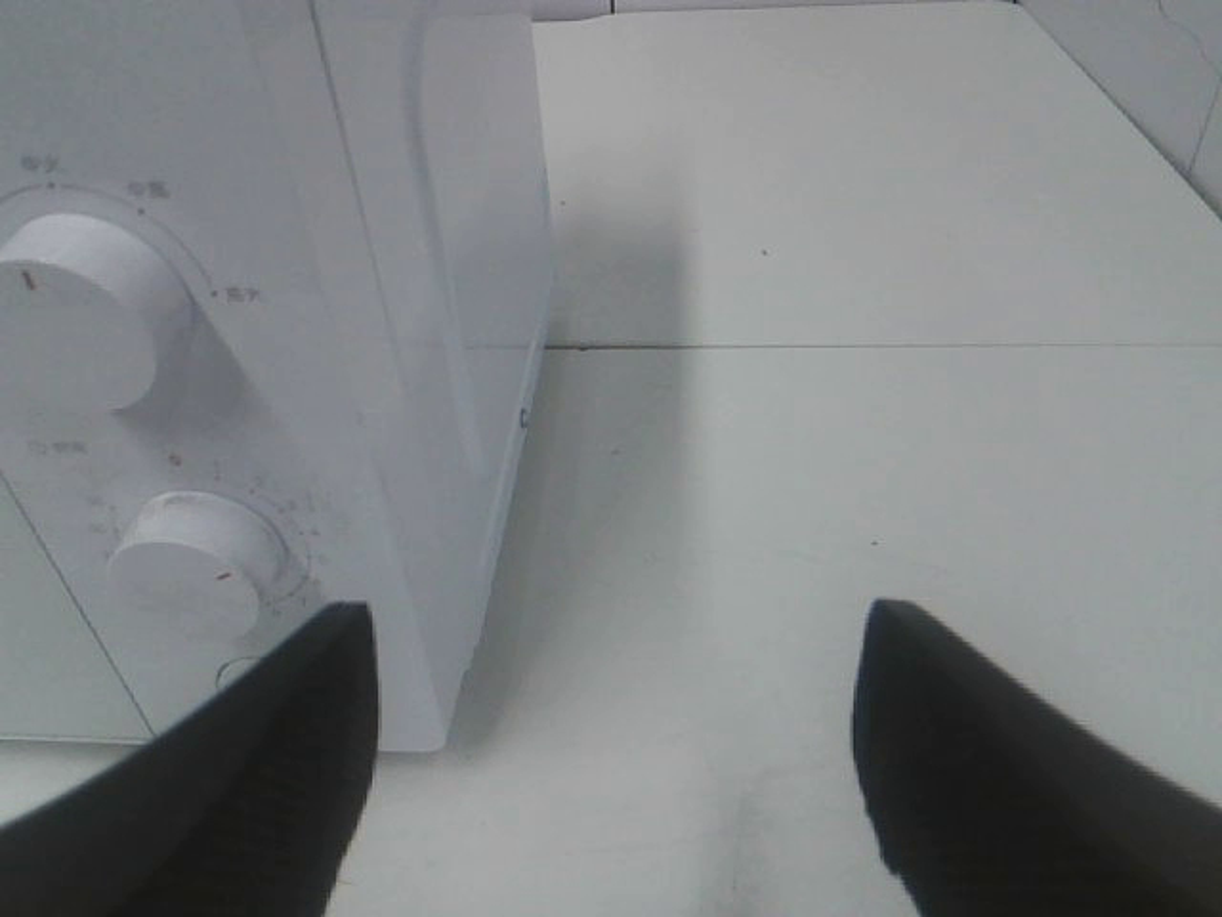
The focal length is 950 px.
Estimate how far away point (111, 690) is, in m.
0.28
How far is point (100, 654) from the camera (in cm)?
27.5
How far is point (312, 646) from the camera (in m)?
0.10
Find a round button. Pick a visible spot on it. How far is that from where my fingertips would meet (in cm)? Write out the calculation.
Where the fingertips would meet: at (613, 670), depth ~ 12.0 cm
Round button: at (96, 310), depth ~ 18.0 cm
Ahead = object depth - fingertip depth = 18.0 - 12.0 = 6.0 cm
Right of the fingertips ~ -9.7 cm
Down from the fingertips ~ -5.2 cm
Distance = sqrt(ahead**2 + right**2 + down**2) = sqrt(6.0**2 + (-9.7)**2 + (-5.2)**2) = 12.5 cm
